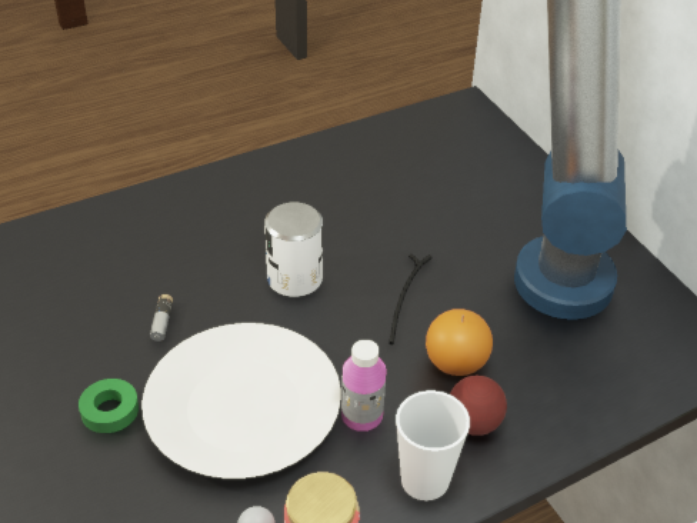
| lens-to-can @ (294,249) distance | 1.30 meters |
| camera-to-plate @ (240,400) distance | 1.23 meters |
| estimated depth of point (146,172) | 2.70 meters |
| point (399,432) distance from lens | 1.07 meters |
| point (390,416) observed depth | 1.22 meters |
| point (323,425) observed depth | 1.19 meters |
| point (186,475) observed depth | 1.16 meters |
| the plate @ (240,400) to the can @ (294,249) dist | 0.20 meters |
